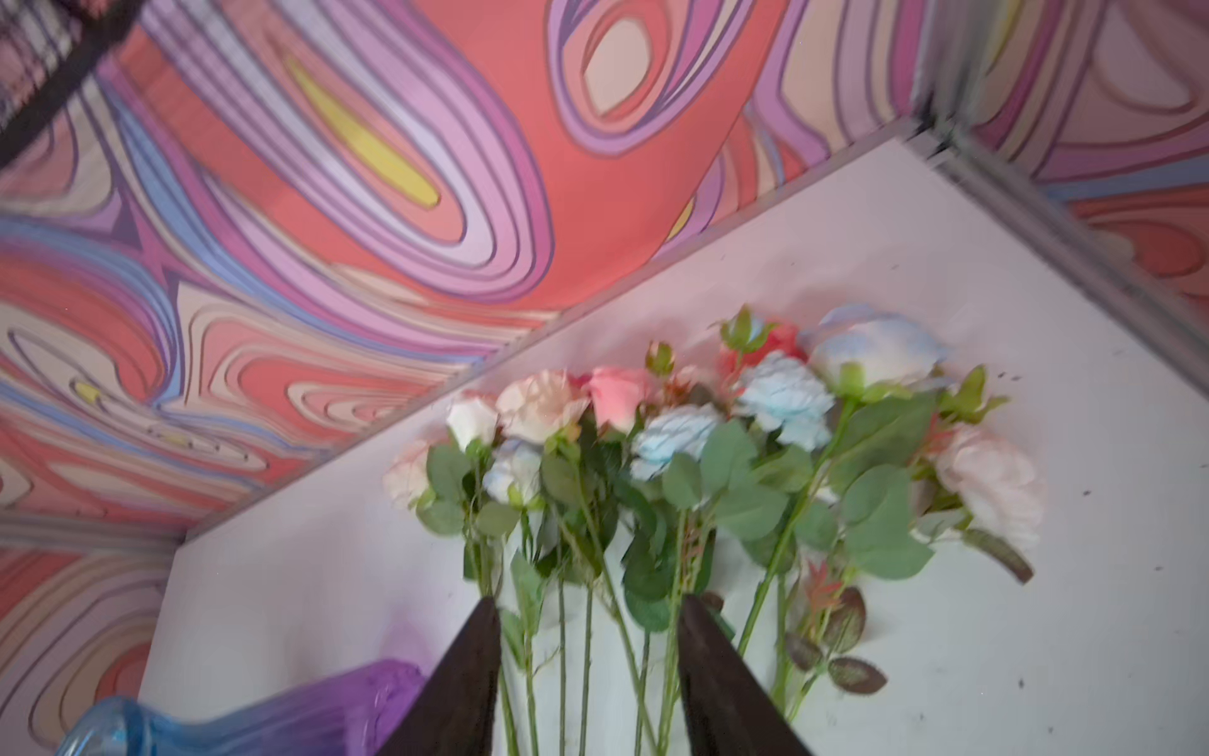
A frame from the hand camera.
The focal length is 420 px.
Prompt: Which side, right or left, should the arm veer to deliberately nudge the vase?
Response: Left.

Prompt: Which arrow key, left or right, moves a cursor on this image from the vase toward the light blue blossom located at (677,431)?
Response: Right.

